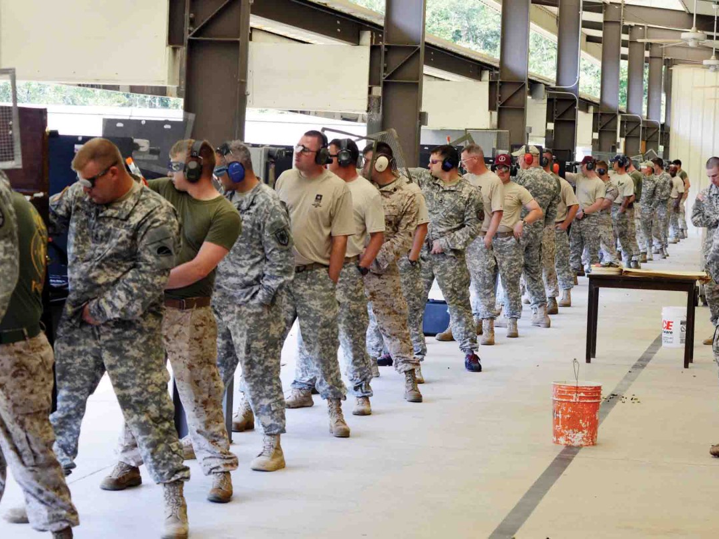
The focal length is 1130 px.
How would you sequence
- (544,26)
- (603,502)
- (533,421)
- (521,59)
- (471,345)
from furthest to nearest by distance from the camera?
(544,26) > (521,59) > (471,345) > (533,421) > (603,502)

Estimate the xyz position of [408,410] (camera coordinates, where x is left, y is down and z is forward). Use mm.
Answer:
(-357, 1034, 8255)

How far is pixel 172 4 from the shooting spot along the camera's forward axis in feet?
36.1

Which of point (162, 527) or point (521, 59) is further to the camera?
point (521, 59)

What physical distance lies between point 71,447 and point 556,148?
21.0 m

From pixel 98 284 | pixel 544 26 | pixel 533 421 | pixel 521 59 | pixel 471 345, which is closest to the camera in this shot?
pixel 98 284

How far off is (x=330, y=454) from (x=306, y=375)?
4.71ft

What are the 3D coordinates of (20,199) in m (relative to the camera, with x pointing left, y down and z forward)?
(1.29, -0.27, 4.27)

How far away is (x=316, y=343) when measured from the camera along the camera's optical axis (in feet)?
22.6

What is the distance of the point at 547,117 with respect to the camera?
2446 cm

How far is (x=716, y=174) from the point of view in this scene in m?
11.2

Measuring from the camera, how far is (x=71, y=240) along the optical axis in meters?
4.74

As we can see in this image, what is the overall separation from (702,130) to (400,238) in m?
37.4

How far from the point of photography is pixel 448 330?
11910mm

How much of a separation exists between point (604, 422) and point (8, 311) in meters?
5.01

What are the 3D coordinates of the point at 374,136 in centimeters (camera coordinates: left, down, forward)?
(-14, -124, 1055)

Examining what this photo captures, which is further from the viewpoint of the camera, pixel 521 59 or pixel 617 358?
pixel 521 59

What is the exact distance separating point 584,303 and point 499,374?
636cm

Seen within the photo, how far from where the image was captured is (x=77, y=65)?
10.5m

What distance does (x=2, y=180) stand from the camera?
135 inches

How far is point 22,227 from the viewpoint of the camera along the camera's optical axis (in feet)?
13.7

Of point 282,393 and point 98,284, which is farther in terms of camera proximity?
point 282,393

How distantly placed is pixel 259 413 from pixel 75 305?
5.61 ft
